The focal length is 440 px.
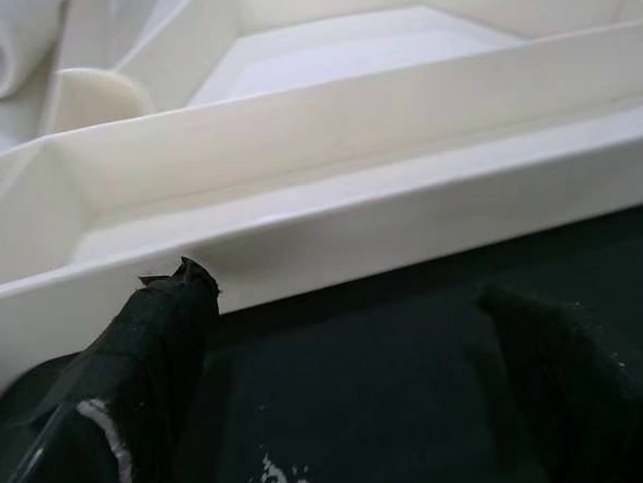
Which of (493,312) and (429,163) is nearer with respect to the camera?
(493,312)

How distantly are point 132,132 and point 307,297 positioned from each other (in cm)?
7.8

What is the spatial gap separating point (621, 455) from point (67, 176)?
161 mm

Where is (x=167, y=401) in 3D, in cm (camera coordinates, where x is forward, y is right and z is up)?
(7.3, -2.5, -2.6)

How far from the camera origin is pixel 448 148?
172 mm

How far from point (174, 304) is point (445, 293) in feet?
0.264

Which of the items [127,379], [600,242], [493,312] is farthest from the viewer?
[600,242]

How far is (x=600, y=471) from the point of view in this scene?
2.54 inches

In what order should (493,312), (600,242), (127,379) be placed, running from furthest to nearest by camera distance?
(600,242), (493,312), (127,379)

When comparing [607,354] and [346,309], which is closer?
[607,354]

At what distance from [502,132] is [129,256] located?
0.147 metres

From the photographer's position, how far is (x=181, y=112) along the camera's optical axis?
14.4 cm

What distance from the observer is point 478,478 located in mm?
97

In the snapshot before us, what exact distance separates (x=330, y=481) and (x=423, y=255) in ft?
0.215

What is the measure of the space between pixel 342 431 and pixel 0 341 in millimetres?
82

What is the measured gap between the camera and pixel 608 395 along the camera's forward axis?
0.062 metres

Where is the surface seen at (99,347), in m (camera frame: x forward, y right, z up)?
(0.066, -0.033, -0.016)

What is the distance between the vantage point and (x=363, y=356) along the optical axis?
0.120m

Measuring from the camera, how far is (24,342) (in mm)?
105

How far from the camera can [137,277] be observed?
0.323 ft

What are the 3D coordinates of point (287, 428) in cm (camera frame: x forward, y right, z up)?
(10.9, -0.8, -4.6)

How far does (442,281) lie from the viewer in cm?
13.3

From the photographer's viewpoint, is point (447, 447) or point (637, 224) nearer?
point (447, 447)
